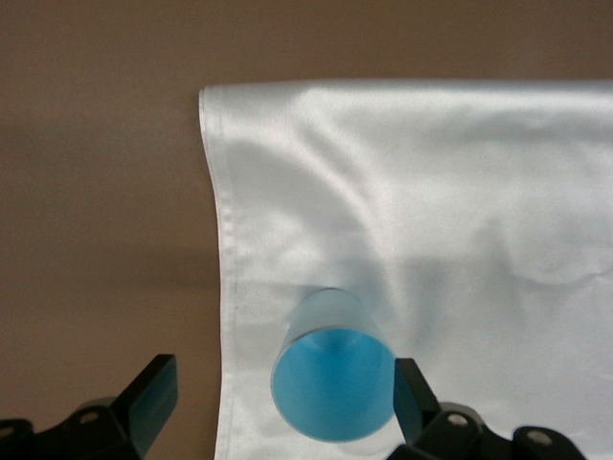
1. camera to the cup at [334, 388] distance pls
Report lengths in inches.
10.1 inches
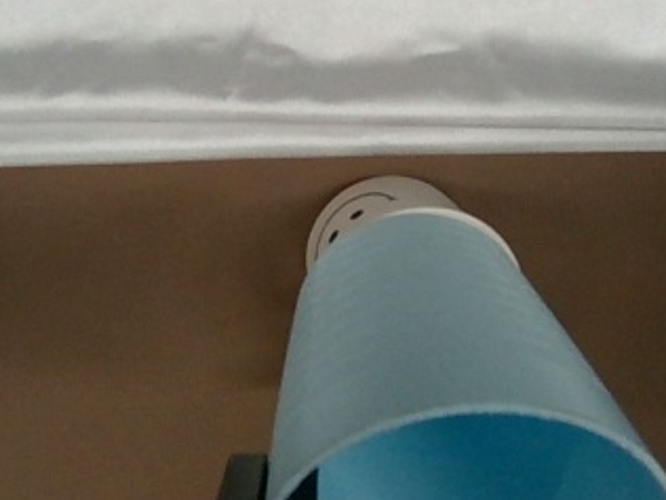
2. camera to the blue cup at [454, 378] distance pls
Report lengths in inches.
5.0 inches
